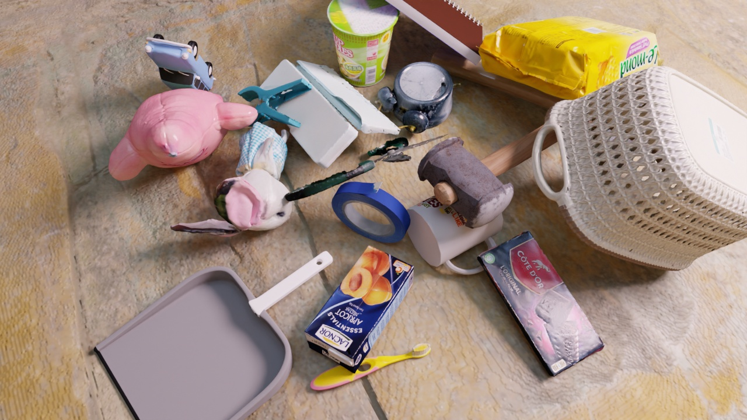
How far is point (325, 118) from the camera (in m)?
0.693
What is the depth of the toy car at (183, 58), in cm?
71.7
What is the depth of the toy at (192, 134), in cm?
65.2
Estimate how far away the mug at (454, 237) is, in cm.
63.4
